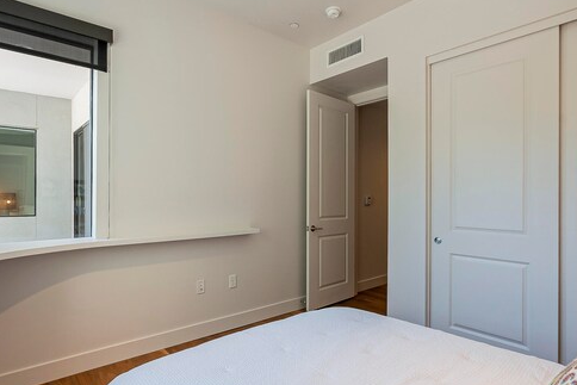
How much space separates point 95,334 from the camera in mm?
2321

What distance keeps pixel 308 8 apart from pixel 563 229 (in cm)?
238

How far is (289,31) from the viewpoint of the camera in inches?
128

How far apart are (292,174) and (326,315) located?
198 centimetres

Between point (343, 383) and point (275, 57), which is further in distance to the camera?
point (275, 57)

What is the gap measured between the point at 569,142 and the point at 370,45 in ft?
5.51

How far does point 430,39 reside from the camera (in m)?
2.64

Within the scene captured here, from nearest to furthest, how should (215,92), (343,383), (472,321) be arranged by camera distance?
1. (343,383)
2. (472,321)
3. (215,92)

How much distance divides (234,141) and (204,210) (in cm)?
66

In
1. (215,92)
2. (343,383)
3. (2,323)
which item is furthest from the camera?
(215,92)

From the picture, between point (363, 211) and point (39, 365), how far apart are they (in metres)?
3.48

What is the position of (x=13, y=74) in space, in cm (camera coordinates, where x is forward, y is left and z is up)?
(214, 172, 74)

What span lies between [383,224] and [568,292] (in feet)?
8.69

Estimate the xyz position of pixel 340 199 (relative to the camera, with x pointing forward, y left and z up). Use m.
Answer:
(3.72, -0.55, -0.07)

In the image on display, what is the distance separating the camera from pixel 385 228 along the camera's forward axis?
4719mm

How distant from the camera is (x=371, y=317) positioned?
5.49ft

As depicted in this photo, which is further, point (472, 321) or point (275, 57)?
point (275, 57)

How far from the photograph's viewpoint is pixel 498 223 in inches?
91.7

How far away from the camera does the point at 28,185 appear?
86.2 inches

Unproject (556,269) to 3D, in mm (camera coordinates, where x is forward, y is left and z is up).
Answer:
(2094, -1579, -457)

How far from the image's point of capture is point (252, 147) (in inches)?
125

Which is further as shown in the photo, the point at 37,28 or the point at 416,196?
the point at 416,196

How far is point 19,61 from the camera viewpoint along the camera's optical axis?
2.14 meters
